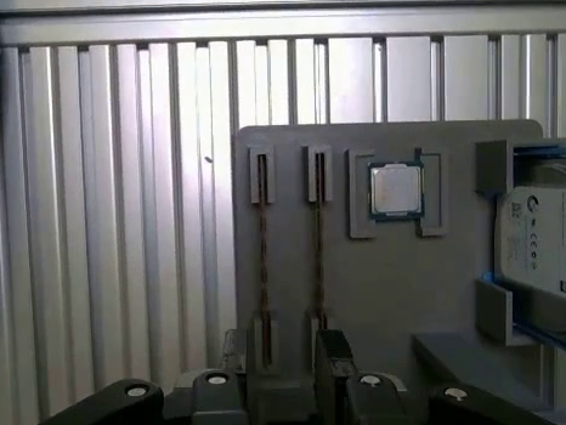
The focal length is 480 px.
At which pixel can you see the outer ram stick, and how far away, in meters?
(262,259), 0.321 meters

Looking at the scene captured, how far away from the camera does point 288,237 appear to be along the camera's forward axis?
32.3 centimetres

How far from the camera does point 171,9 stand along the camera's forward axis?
12.21 inches

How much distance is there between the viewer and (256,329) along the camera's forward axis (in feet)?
1.042

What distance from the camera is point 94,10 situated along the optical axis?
11.96 inches

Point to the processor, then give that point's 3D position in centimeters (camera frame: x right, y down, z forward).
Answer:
[394,192], at (7.1, -1.3, 31.6)

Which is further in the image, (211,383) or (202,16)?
(202,16)

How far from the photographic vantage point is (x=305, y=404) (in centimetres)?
31.7

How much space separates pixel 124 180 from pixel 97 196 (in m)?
0.021

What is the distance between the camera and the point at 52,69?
306 mm

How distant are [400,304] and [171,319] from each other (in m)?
0.156

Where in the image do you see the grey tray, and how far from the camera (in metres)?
(400,304), 0.334 metres

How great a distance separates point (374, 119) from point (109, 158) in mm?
181

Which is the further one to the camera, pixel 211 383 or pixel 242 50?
pixel 242 50

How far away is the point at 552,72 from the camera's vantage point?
341 millimetres

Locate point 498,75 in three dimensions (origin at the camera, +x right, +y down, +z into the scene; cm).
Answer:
(14.6, -9.3, 33.6)

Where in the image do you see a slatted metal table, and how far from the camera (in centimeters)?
(122, 207), 31.8 centimeters

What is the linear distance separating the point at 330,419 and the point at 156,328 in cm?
22.7

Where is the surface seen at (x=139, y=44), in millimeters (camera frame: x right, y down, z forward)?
(-97, -113, 311)

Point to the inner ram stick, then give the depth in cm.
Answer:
[317, 259], 32.6 cm

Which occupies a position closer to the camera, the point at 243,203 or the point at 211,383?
the point at 211,383

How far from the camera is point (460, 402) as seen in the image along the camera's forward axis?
11.2 centimetres
